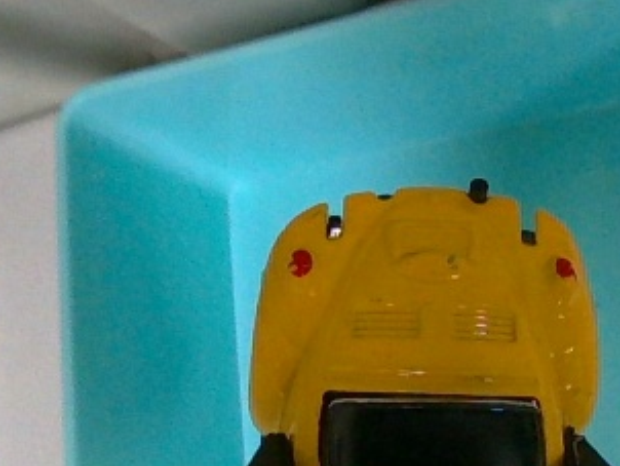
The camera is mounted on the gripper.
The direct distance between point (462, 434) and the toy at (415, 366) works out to 0.9 cm.
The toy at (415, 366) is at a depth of 9.0 cm.
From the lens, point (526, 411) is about 8.8 cm away.
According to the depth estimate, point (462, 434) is 8.7 cm from the camera.
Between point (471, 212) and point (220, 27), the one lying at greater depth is point (220, 27).
